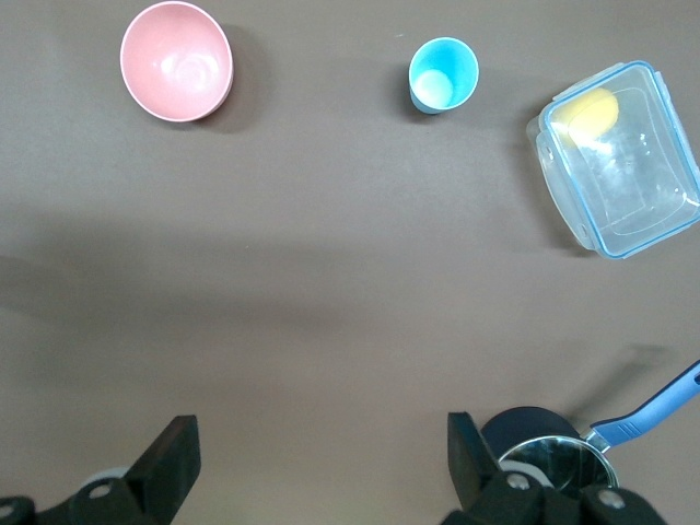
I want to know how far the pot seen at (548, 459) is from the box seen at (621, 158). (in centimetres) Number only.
38.7
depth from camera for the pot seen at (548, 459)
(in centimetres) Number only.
53.7
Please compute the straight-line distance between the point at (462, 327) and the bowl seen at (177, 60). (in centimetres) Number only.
51.6
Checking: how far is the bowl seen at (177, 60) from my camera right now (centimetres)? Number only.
53.5
